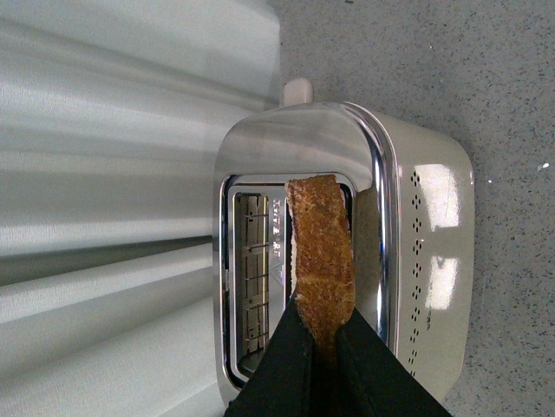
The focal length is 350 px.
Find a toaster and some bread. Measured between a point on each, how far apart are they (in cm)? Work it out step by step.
Toaster: pixel (403, 175), depth: about 18.5 cm
Bread: pixel (323, 267), depth: about 8.2 cm
Offset in the image plane: about 6.6 cm
Depth offset = 18.5 - 8.2 = 10.3 cm
Total distance = sqrt(offset in the image plane^2 + depth offset^2) = sqrt(6.6^2 + 10.3^2) = 12.2 cm
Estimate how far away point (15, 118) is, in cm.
28.1
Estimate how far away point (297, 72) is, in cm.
43.2
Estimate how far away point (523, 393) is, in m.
0.29
